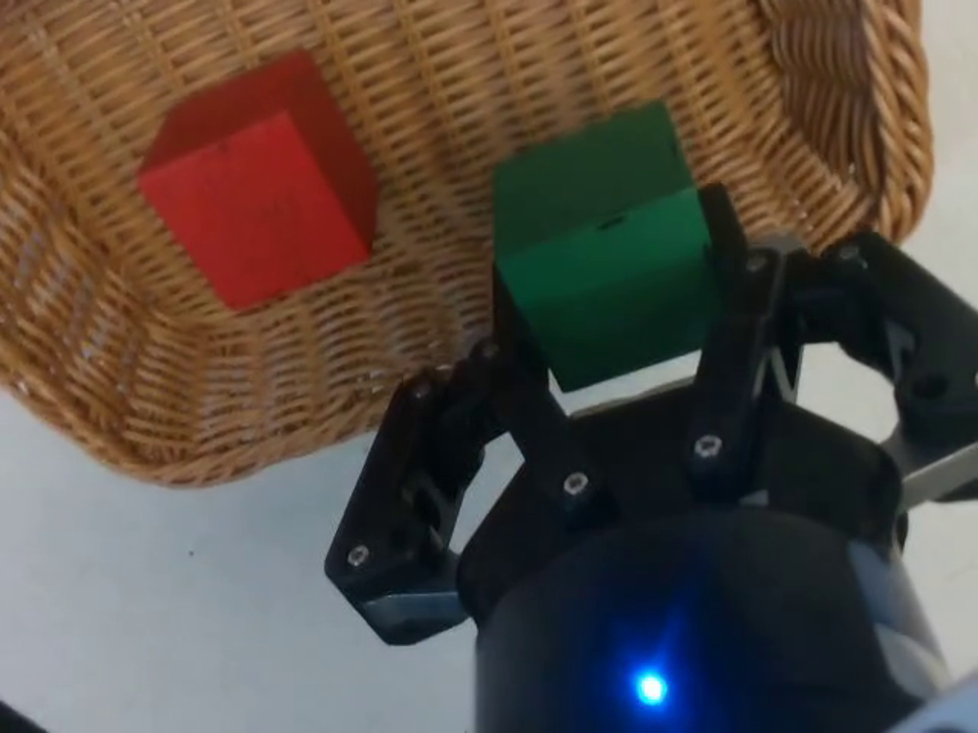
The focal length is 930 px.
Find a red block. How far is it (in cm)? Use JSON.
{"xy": [255, 174], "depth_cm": 25.9}
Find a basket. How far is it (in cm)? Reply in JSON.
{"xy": [796, 98], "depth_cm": 30.1}
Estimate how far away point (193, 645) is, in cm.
51.3
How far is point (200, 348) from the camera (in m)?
0.36
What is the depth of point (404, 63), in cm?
29.5
